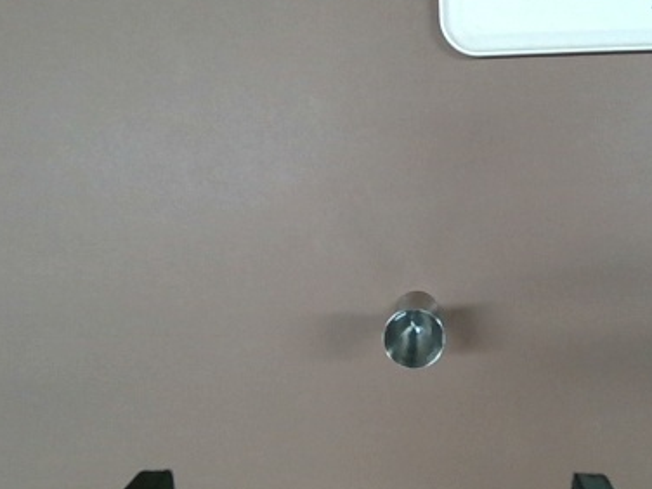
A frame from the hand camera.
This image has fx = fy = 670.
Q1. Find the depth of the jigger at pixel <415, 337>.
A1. 51.3 cm

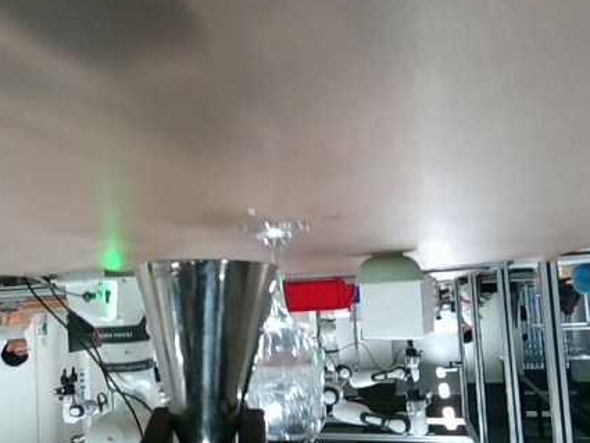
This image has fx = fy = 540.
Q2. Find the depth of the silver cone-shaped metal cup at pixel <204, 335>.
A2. 13.0 cm

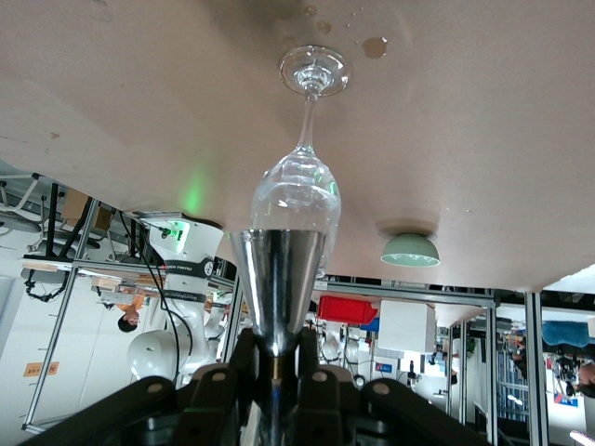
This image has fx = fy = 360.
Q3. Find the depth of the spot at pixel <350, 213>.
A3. 74.5 cm

